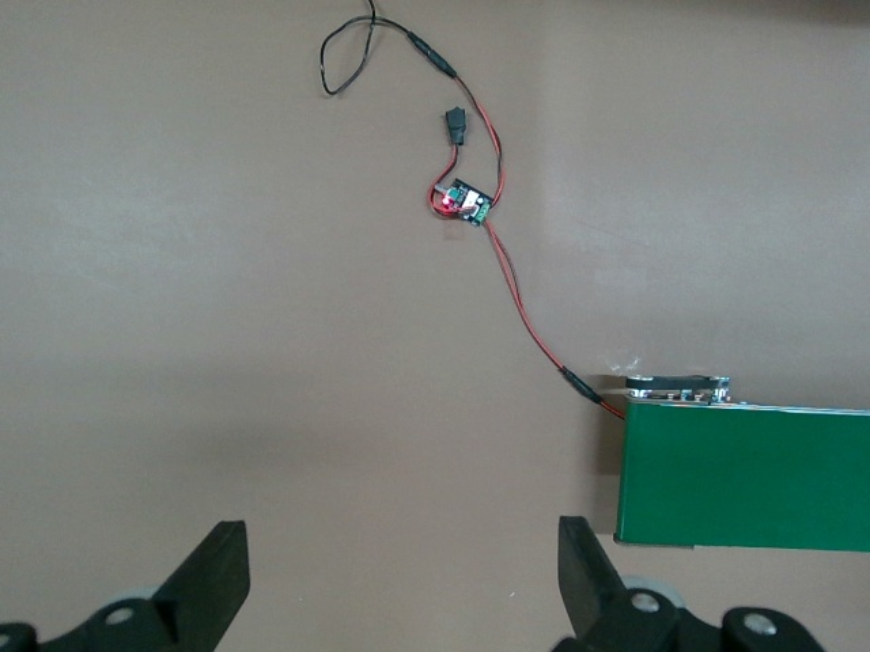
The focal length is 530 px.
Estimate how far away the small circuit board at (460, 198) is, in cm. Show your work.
Actual size ~ 5.2 cm
Endpoints: (446, 190), (486, 214)
Size in the image = sqrt((486 - 446)**2 + (214 - 190)**2) = 47 px
Depth = focal length * actual size / size in the image = 530 * 5.2 / 47 = 58.6 cm
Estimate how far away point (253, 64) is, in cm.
57.1
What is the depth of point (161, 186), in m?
0.580
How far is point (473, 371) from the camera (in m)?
0.603
